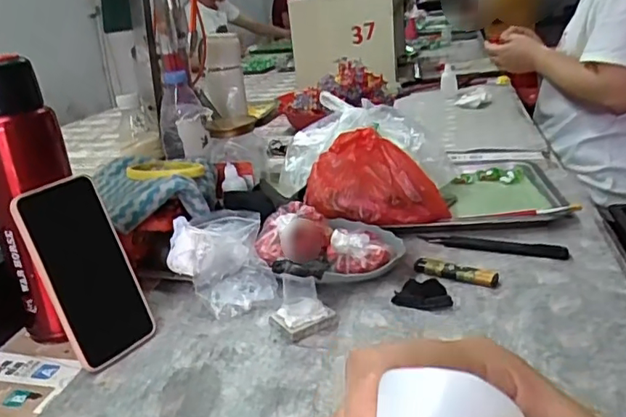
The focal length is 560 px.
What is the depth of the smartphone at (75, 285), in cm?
50.0
